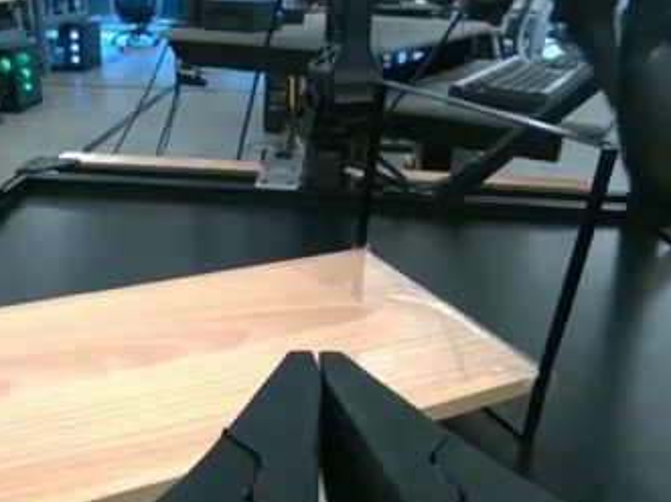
The picture puts the shelf at 112,387 at a depth of 0.345 m.
From the lens, pixel 568,482 is about 0.373 m away.
Seen from the camera, of pixel 566,375 and pixel 23,436 the further one is pixel 566,375.
When pixel 343,367 and pixel 9,486 are compared by camera distance, the farther is pixel 9,486.
Along the camera's viewing axis, pixel 100,385 is 0.345 m out.
